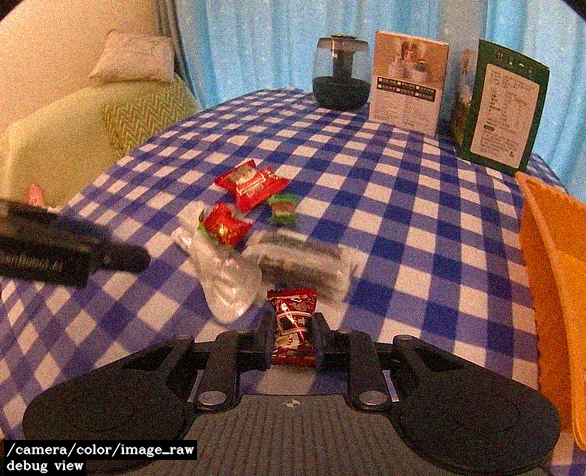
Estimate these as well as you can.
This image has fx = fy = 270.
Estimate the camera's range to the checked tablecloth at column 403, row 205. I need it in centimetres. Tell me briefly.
Depth: 27.0 cm.

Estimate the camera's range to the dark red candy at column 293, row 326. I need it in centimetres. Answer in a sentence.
Its depth is about 13.7 cm.

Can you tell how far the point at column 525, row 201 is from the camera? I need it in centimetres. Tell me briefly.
Depth: 20.2 cm.

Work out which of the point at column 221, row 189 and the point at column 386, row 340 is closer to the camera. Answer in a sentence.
The point at column 386, row 340 is in front.

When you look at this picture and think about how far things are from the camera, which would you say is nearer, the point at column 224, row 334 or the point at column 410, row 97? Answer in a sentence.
The closer one is the point at column 224, row 334.

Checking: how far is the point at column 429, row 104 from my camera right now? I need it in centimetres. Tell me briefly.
Looks like 39.0 cm.

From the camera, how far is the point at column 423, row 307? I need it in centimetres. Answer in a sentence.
Its depth is about 18.5 cm.

